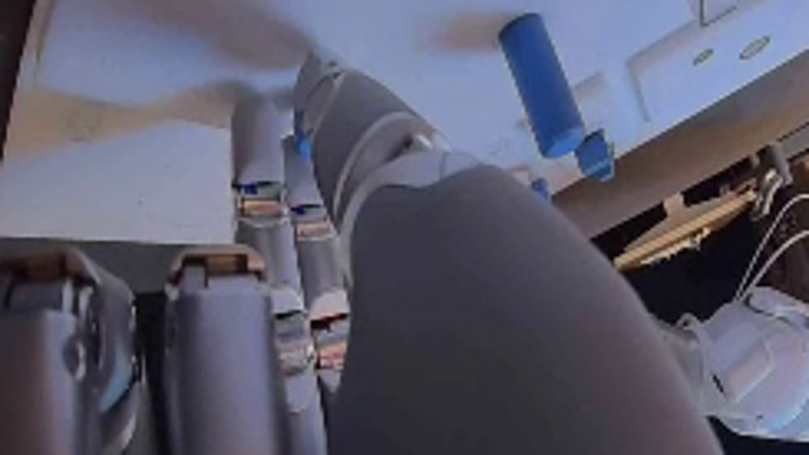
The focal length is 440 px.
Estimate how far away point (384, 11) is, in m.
0.13
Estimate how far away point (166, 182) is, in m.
0.18
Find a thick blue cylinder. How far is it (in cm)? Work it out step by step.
Pixel: (553, 113)
Opposite edges: (518, 18), (566, 152)
Size in the image = √((566 − 518)² + (152 − 18)²) = 142 px
Actual size ≈ 4.2 cm
Distance = focal length × actual size ÷ size in the image = 440 × 4.2 ÷ 142 = 13.0 cm
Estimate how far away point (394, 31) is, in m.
0.14
